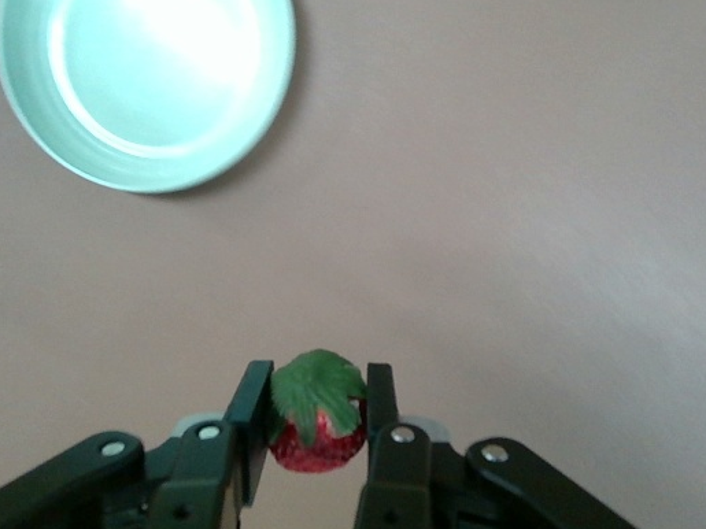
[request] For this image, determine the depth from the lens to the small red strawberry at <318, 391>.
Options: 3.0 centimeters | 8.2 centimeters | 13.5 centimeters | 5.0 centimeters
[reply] 13.5 centimeters
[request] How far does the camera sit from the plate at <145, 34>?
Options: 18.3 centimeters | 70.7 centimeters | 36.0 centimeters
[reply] 36.0 centimeters
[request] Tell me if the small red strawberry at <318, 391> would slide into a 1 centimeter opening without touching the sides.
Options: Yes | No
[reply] No
